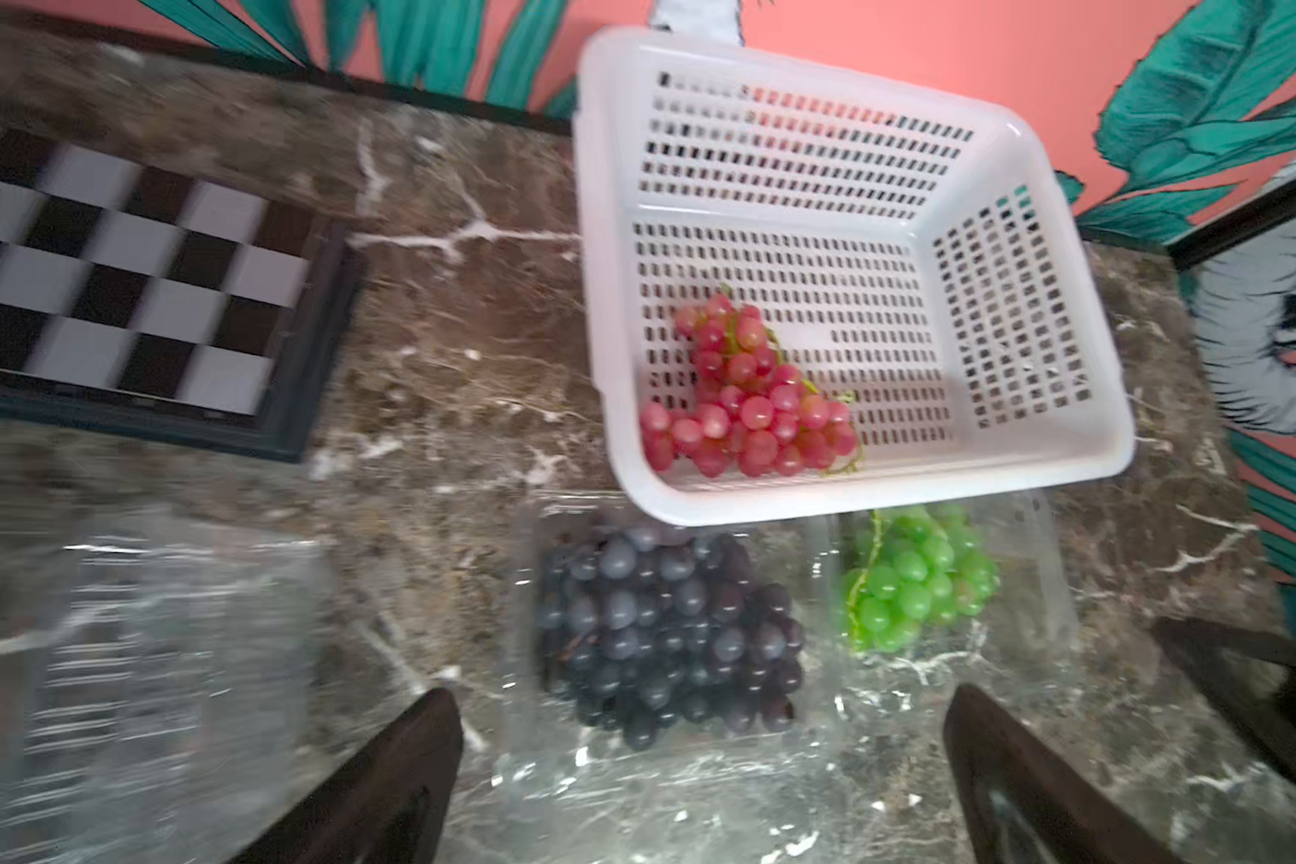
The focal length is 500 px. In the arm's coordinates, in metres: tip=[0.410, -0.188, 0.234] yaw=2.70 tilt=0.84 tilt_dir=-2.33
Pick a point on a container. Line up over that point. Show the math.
Container: at (569, 763)
Where the gripper would land: (587, 648)
Gap right in the picture ≈ 0.001 m
Gap up in the picture ≈ -0.059 m
Picture right, in the arm's axes = (cos(yaw), sin(yaw)) = (cos(2.70), sin(2.70)) = (-0.904, 0.427)
Picture up, in the arm's axes = (-sin(yaw), cos(yaw)) = (-0.427, -0.904)
Move = gap right × picture right + gap up × picture up = 0.001 × (-0.904, 0.427) + (-0.059) × (-0.427, -0.904) = (0.024, 0.054) m
Target = tip + move = (0.410, -0.188) + (0.024, 0.054) = (0.434, -0.134) m
Distance to move = √(0.024² + 0.054²) = 0.059 m
Lined up before moving (within 0.02 m)? 0.059 ≥ 0.02, so no
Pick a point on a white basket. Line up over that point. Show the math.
White basket: at (865, 198)
Where the gripper would land: (587, 648)
Gap right in the picture ≈ 0.208 m
Gap up in the picture ≈ 0.321 m
Picture right, in the arm's axes = (cos(yaw), sin(yaw)) = (cos(2.70), sin(2.70)) = (-0.904, 0.427)
Picture up, in the arm's axes = (-sin(yaw), cos(yaw)) = (-0.427, -0.904)
Move = gap right × picture right + gap up × picture up = 0.208 × (-0.904, 0.427) + 0.321 × (-0.427, -0.904) = (-0.325, -0.201) m
Target = tip + move = (0.410, -0.188) + (-0.325, -0.201) = (0.085, -0.389) m
Distance to move = √((-0.325)² + (-0.201)²) = 0.382 m
Lined up before moving (within 0.02 m)? 0.382 ≥ 0.02, so no
